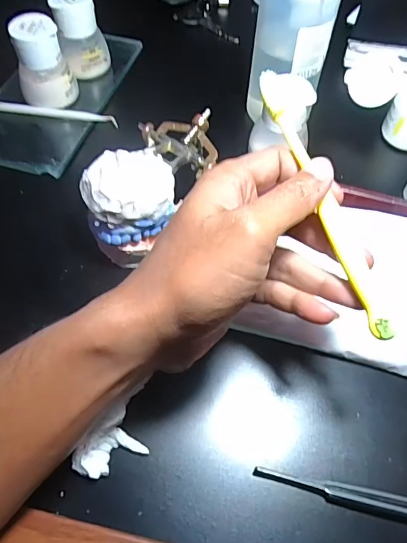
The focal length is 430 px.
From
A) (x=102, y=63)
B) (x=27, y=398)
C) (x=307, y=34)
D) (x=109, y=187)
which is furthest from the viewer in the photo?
(x=102, y=63)

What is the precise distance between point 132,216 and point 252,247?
0.377ft

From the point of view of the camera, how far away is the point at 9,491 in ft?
0.661

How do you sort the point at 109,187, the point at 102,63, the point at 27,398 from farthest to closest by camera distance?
the point at 102,63 > the point at 109,187 > the point at 27,398

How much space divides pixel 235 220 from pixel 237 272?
0.073ft

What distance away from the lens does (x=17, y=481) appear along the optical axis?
202 mm

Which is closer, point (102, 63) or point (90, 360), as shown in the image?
point (90, 360)

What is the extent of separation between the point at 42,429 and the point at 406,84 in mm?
385

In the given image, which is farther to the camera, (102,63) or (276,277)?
(102,63)

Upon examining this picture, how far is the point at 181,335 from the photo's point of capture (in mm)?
202

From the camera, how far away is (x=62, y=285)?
1.050 feet

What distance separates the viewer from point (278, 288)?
0.792ft

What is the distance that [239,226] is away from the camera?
0.619 feet

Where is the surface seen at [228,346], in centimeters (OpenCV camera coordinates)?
(1.7, 5.2, 29.4)

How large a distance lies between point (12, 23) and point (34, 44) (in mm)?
25

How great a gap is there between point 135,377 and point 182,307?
0.163ft

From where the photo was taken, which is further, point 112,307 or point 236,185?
point 236,185

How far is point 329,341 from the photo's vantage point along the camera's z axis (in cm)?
28.4

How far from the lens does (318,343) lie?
284mm

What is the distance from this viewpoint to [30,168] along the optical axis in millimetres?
375

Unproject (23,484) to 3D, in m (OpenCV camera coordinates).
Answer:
(-0.088, 0.104, 0.206)

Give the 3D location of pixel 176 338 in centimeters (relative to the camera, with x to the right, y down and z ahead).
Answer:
(-1.3, 3.2, 20.2)

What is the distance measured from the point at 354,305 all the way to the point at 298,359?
83mm
